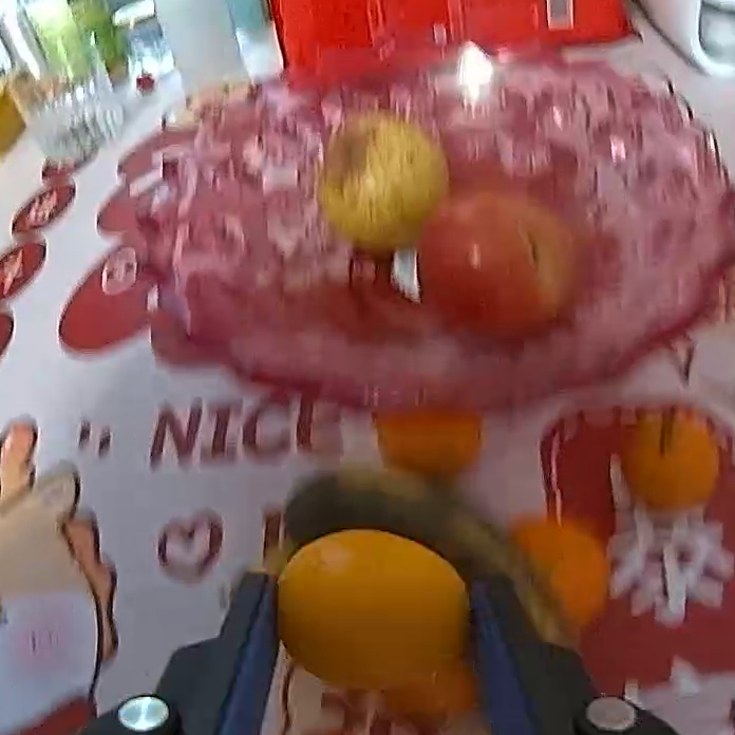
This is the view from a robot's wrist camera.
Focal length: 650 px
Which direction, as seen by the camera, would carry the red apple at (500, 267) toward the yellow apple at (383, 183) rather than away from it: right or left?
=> left
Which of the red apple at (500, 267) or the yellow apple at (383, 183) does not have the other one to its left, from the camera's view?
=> the yellow apple
